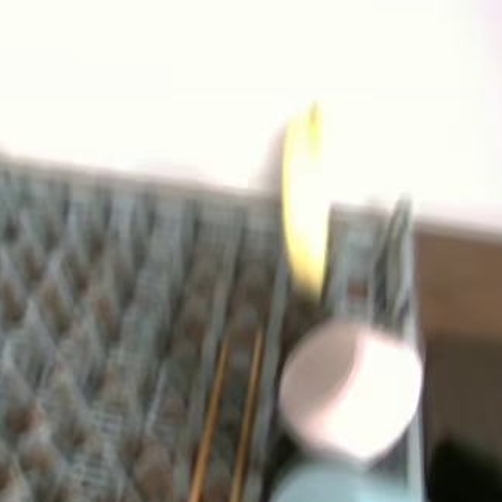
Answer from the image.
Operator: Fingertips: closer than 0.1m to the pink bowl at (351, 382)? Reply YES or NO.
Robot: NO
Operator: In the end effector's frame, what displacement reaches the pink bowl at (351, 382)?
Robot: right by 0.126m / down by 0.153m / forward by 0.225m
